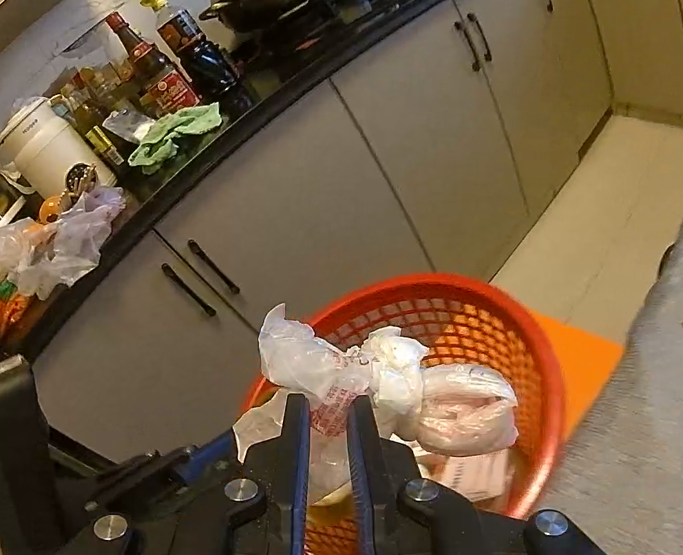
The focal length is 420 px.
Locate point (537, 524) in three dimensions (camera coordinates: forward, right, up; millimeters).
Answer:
(62, 37, -44)

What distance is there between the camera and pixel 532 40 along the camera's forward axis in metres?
0.948

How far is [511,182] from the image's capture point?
1.074m

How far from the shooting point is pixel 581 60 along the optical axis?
1.116 m

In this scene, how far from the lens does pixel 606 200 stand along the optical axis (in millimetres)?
1135

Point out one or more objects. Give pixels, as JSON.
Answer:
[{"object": "orange mat", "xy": [584, 359]}, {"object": "knotted clear plastic bag", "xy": [398, 379]}]

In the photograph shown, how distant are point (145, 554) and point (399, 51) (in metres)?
0.855

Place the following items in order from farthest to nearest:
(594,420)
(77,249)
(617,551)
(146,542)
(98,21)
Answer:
(98,21) > (77,249) > (594,420) > (617,551) > (146,542)

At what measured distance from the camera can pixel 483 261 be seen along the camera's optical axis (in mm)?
1112

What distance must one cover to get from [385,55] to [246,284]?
19.83 inches

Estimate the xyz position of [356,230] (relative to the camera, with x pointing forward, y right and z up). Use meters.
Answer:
(0.822, 0.030, 0.092)

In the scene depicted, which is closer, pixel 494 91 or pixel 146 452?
pixel 146 452

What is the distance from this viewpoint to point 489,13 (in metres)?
0.833

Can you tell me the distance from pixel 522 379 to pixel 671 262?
4.67 inches

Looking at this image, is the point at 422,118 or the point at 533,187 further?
the point at 533,187

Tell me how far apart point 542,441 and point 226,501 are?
15.5 cm

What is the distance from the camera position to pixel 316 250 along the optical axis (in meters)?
0.785

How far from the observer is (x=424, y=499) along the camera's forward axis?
0.232 ft
